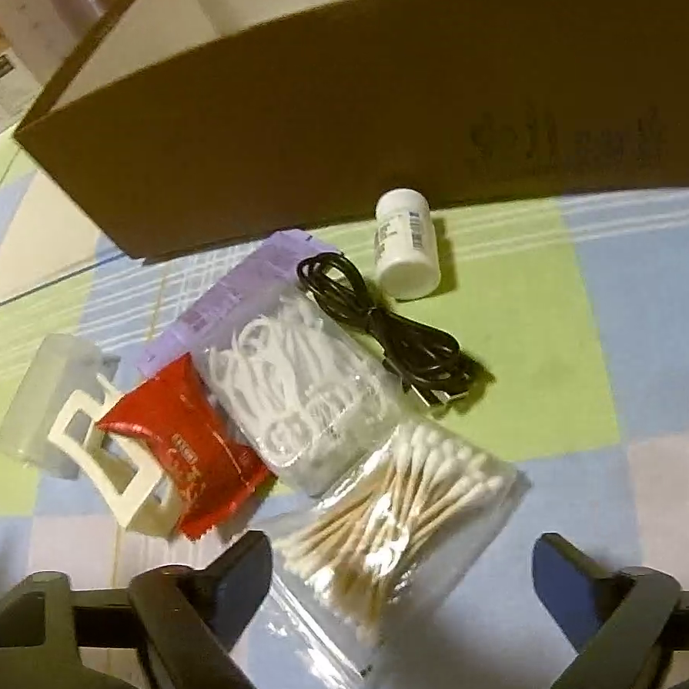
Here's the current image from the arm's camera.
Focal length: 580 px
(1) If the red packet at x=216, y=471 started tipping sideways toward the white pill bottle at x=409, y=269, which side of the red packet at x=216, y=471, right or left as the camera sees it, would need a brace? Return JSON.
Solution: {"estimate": "right"}
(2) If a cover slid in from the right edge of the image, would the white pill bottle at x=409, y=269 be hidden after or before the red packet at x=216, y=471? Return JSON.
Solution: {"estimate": "before"}
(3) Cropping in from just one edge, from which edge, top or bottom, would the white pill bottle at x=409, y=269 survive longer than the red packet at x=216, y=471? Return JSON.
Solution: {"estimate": "bottom"}
